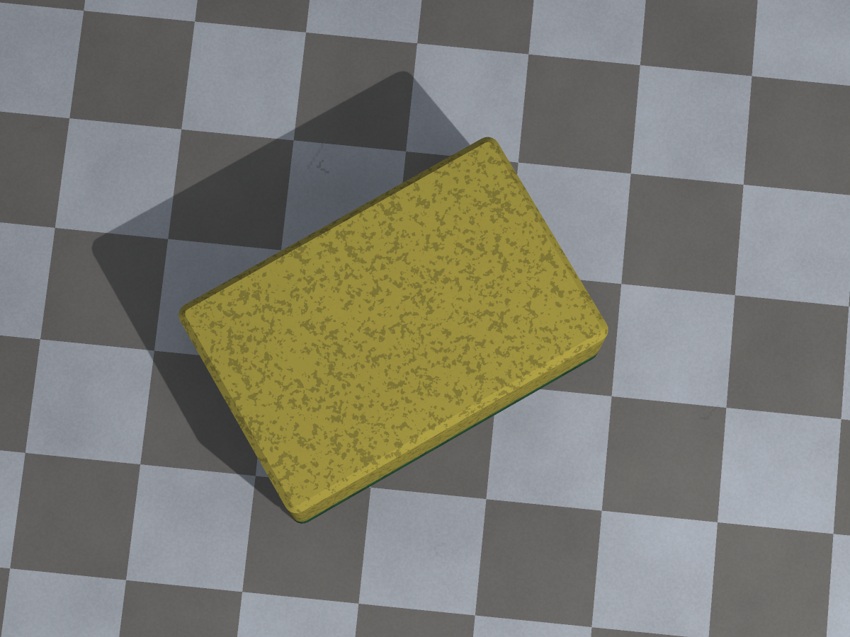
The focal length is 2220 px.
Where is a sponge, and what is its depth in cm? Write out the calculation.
Pixel: (394, 329)
Endpoints: (236, 419), (554, 237)
Span in the image = √((554 − 236)² + (419 − 237)²) = 366 px
Real span ≈ 10.3 cm
Distance = focal length × real span / span in the image = 2220 × 10.3 / 366 = 62.5 cm
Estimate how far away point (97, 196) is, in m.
0.670
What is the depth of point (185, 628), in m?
0.648
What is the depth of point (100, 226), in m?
0.668
